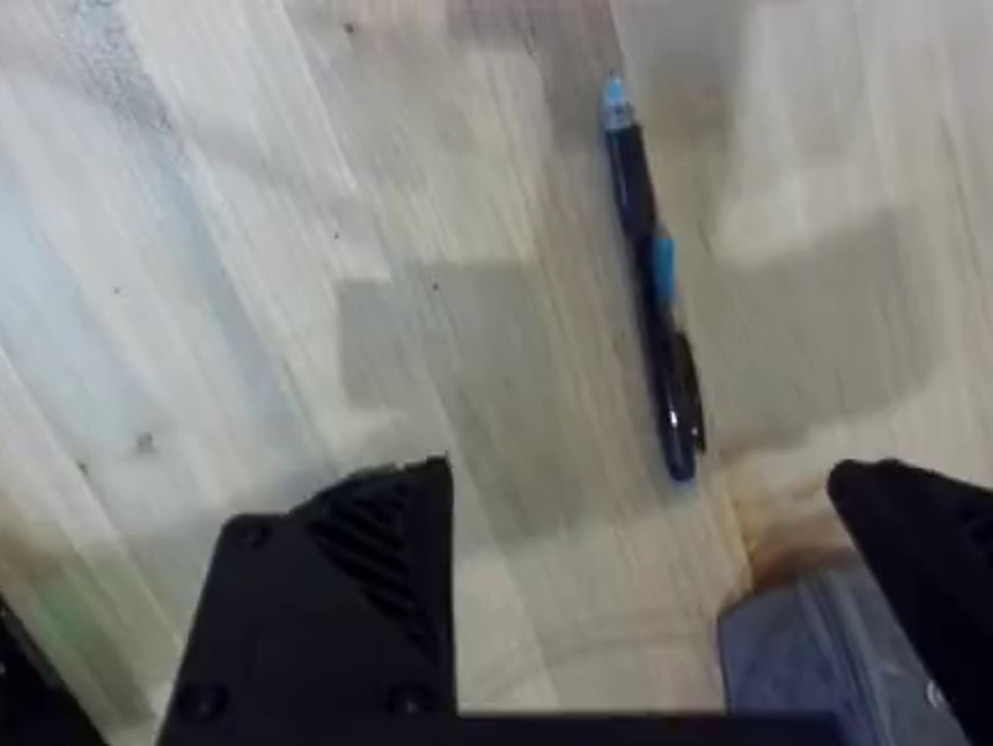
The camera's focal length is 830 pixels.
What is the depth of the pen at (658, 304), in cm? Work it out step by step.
Physical span ≈ 14.1 cm
Edge pixels: (616, 74), (691, 478)
Span in the image = √((691 − 616)² + (478 − 74)²) = 411 px
Distance from the camera = focal length × physical span ÷ span in the image = 830 × 14.1 ÷ 411 = 28.5 cm
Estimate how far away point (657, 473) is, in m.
0.316
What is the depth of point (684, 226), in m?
0.278
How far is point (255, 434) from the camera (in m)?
0.308
